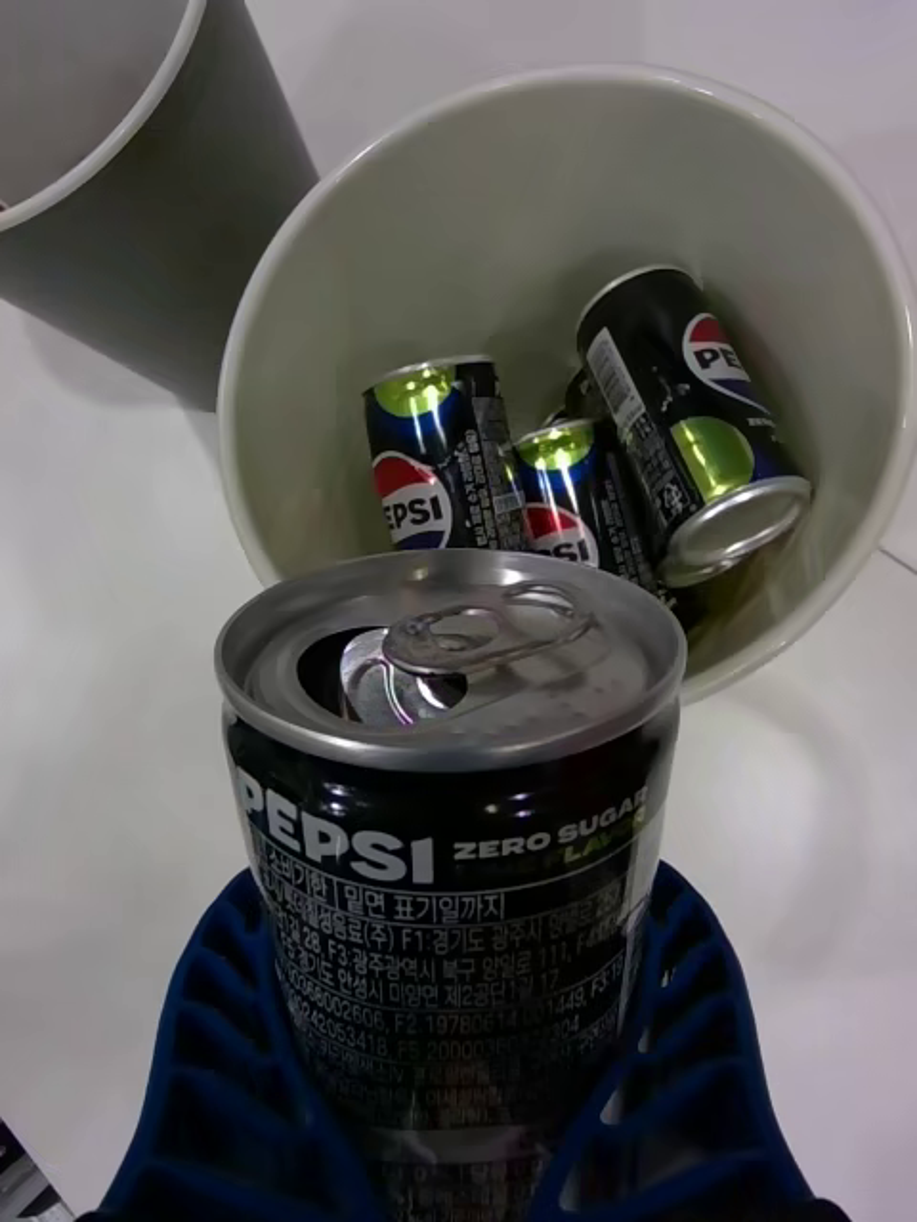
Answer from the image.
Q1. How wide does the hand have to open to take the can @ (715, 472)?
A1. around 4.9cm

